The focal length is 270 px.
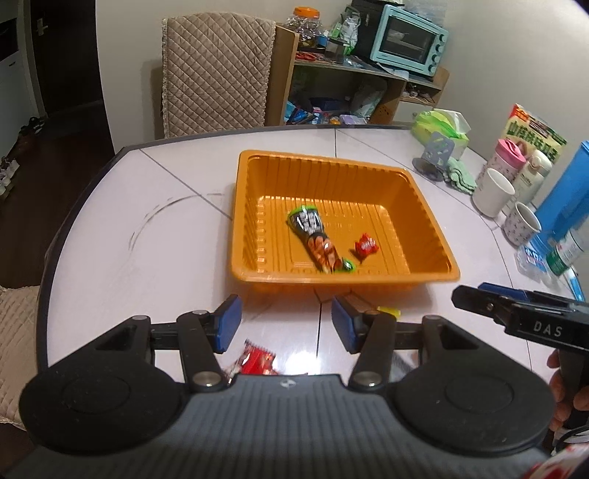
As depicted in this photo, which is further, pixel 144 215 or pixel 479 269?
pixel 479 269

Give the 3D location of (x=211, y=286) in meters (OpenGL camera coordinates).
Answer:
(-0.090, -0.063, -0.313)

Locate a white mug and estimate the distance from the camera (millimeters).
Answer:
[493,191], 463 millimeters

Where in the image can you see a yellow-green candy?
(388, 313)

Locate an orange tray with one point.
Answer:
(427, 201)

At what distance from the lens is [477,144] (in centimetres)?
110.5

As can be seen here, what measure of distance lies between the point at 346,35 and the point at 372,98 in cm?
35.5

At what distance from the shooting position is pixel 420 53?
41.76 inches

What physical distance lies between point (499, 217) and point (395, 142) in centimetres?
33.0

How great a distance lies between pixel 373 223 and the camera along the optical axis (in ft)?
1.38

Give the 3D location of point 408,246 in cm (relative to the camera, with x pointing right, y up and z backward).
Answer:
(18.1, -2.0, -38.5)

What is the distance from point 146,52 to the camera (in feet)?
2.97

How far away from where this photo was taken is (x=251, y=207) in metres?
0.35

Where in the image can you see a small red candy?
(365, 245)

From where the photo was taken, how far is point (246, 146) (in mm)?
511

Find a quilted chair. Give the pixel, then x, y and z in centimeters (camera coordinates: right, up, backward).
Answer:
(217, 70), at (-27.6, 63.3, -90.9)

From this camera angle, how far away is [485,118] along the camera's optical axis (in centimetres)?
100.4

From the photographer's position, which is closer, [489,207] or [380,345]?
[380,345]

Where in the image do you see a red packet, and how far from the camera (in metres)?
(258, 362), 0.233 metres

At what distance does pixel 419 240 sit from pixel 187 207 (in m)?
0.34

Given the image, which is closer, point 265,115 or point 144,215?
point 144,215

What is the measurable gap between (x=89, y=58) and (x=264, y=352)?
2.88 meters

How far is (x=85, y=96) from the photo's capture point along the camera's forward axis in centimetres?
191.4
